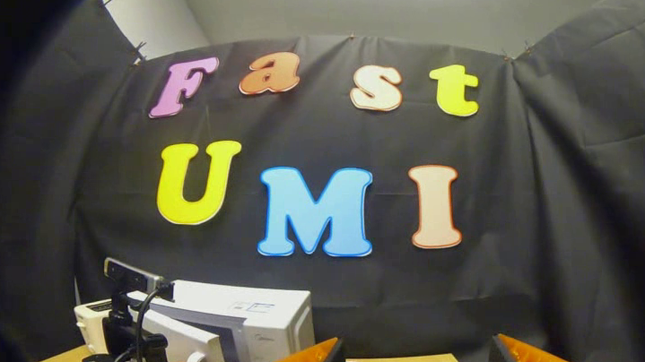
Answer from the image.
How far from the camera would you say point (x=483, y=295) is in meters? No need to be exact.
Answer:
0.72 meters
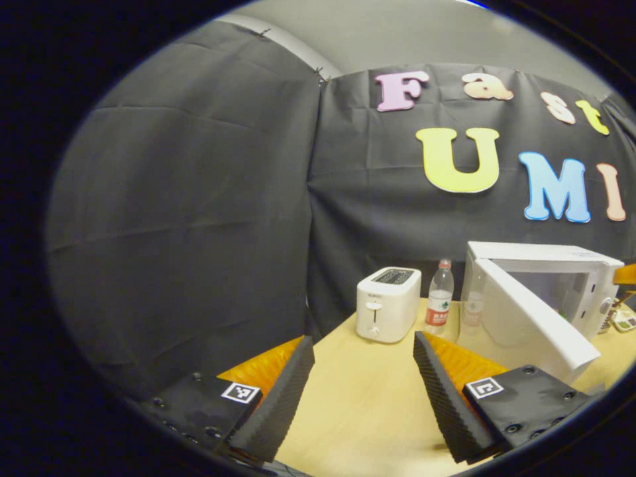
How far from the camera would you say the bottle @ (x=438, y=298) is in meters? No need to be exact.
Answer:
0.47 meters
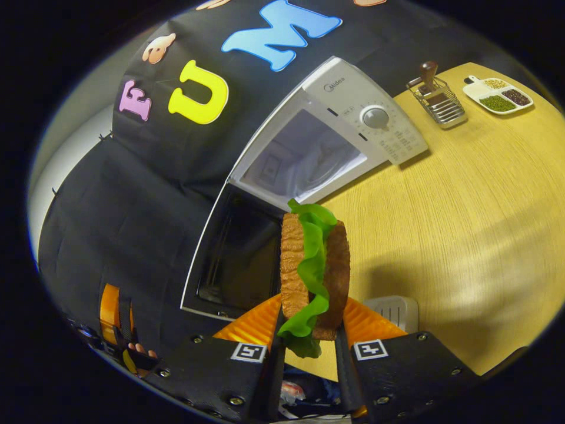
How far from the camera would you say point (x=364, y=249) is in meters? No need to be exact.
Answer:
0.29 meters
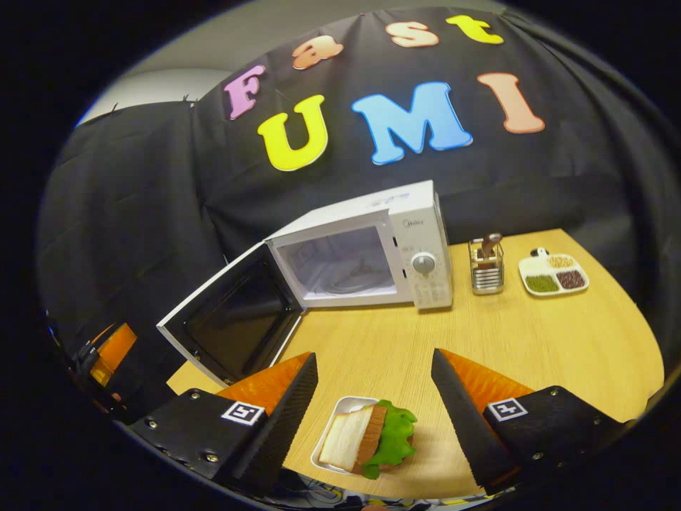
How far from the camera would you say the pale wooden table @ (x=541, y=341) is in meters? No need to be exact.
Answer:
0.24 meters
